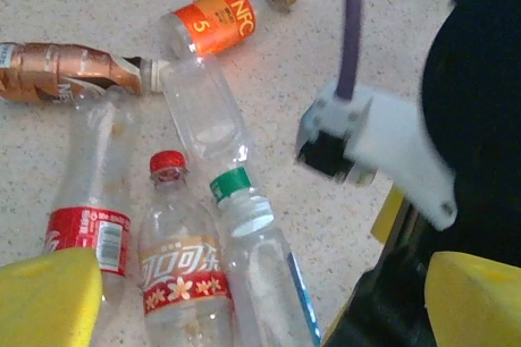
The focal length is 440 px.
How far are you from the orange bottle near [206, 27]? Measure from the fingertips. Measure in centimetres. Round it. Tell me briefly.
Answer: Around 36 centimeters, I'd say.
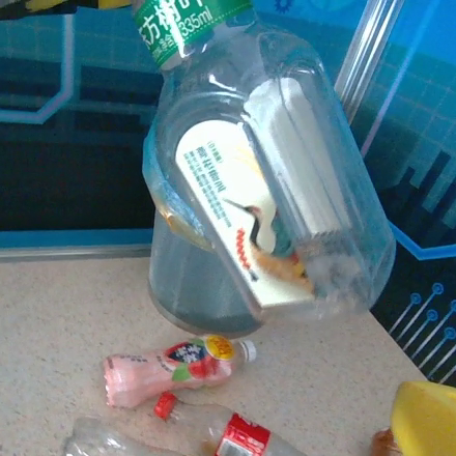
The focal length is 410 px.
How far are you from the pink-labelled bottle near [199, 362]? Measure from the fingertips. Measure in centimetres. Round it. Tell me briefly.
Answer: Around 42 centimeters, I'd say.
